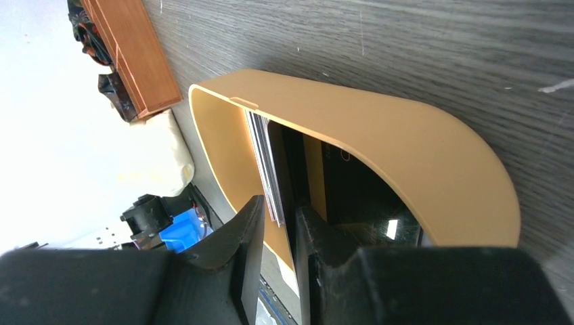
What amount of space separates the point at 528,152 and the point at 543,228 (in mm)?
25

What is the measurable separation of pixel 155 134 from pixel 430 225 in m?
0.53

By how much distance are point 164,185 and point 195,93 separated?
40.2 centimetres

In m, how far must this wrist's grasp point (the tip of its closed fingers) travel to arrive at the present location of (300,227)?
0.05

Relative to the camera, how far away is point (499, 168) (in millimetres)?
85

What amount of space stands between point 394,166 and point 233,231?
0.05m

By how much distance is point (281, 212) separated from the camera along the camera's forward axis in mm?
140

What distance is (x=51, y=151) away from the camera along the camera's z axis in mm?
759

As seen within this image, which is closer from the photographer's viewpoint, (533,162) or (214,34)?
(533,162)

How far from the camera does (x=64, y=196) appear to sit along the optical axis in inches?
32.64

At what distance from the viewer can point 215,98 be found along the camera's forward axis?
0.20 metres

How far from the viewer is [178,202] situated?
0.67 meters

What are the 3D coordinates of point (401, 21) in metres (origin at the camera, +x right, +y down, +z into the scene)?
(0.039, -0.047, 0.095)

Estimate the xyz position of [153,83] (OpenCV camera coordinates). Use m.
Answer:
(-0.168, -0.106, 0.375)

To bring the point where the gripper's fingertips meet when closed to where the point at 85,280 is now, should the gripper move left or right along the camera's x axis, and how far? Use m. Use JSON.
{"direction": "left", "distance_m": 0.019}

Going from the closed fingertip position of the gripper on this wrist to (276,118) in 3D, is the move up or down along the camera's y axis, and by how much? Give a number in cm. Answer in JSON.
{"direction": "up", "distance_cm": 3.5}

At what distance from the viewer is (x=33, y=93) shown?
0.68 metres

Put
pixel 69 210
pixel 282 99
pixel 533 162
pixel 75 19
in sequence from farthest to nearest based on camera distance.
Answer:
pixel 69 210 > pixel 75 19 > pixel 282 99 > pixel 533 162

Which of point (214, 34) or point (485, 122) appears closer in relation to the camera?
point (485, 122)

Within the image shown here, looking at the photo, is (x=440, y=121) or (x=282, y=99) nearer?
(x=440, y=121)

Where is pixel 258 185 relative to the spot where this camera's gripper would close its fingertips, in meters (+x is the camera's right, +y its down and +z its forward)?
(-0.017, -0.002, 0.085)

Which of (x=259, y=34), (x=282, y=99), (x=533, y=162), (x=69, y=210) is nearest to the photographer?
(x=533, y=162)

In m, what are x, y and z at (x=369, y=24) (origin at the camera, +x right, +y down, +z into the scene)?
(0.031, -0.052, 0.106)

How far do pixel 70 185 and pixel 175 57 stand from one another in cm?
70.5

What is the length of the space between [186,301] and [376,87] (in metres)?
0.10

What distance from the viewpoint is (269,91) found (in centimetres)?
13.0

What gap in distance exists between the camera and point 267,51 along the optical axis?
171 mm
